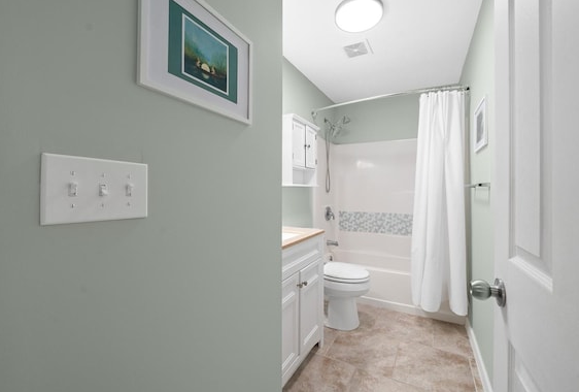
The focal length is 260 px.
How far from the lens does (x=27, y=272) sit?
17.5 inches

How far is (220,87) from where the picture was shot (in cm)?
79

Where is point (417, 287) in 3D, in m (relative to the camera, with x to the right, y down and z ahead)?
(1.14, 0.81, 2.29)

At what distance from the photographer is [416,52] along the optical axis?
6.86 feet

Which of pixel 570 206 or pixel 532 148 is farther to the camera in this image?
pixel 532 148

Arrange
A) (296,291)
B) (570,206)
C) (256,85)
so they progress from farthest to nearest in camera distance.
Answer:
(296,291) > (256,85) > (570,206)

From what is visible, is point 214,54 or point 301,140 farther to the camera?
point 301,140

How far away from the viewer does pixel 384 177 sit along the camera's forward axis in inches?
125

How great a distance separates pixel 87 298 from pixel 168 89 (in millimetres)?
492

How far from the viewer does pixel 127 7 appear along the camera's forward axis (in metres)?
0.55

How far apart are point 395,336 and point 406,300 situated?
2.01 ft

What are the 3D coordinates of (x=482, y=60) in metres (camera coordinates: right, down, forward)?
(1.23, -0.86, 1.58)

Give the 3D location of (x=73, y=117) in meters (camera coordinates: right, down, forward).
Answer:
(-0.41, -0.15, 0.49)

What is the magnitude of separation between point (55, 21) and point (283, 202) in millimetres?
1874

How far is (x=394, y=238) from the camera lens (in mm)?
3110

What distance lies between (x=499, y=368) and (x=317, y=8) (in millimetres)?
1950

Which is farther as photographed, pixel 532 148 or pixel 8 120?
pixel 532 148

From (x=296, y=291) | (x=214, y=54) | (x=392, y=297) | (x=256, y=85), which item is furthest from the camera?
(x=392, y=297)

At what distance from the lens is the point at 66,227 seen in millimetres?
485

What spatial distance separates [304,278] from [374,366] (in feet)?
2.58

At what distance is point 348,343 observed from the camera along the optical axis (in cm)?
205

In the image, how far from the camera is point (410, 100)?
115 inches

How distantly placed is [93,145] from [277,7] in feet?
3.01
